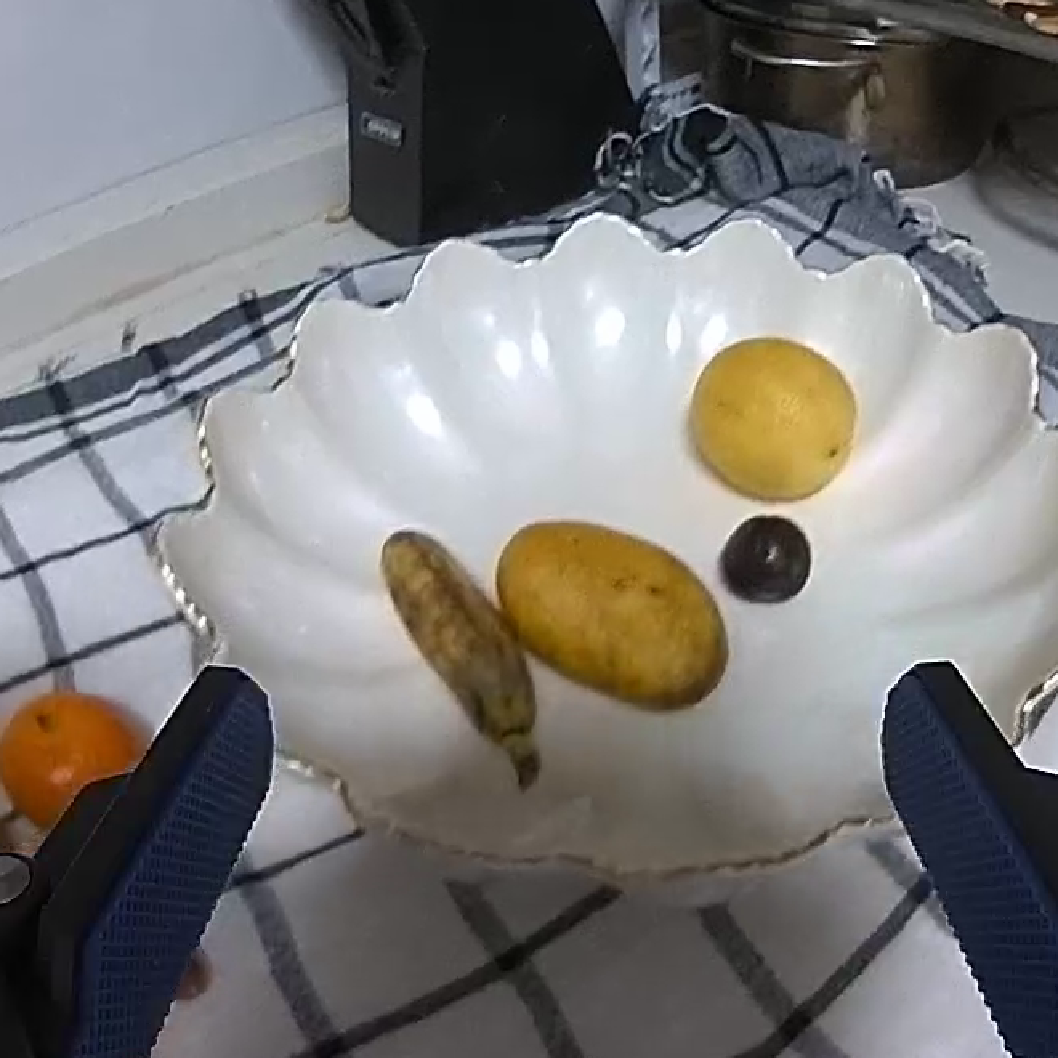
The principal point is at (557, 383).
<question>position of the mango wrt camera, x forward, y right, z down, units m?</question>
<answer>(0.278, 0.010, 0.057)</answer>
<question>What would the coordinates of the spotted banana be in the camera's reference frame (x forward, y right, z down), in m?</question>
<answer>(0.277, -0.032, 0.068)</answer>
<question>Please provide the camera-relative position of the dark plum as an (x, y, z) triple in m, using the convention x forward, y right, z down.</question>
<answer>(0.308, 0.060, 0.046)</answer>
